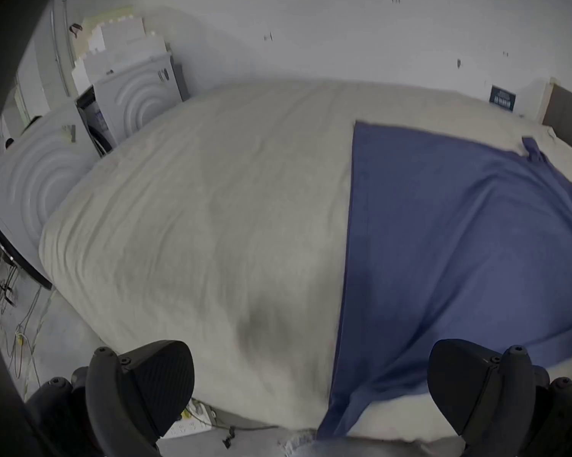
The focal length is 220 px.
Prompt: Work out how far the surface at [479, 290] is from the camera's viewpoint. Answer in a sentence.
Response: Seen from the camera, the surface at [479, 290] lies at a depth of 15.5 centimeters.

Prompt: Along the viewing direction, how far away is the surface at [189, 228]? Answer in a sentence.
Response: The picture puts the surface at [189, 228] at a depth of 28.0 centimeters.

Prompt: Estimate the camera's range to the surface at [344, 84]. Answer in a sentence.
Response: Along the camera's viewing axis, the surface at [344, 84] is 75.3 centimeters out.

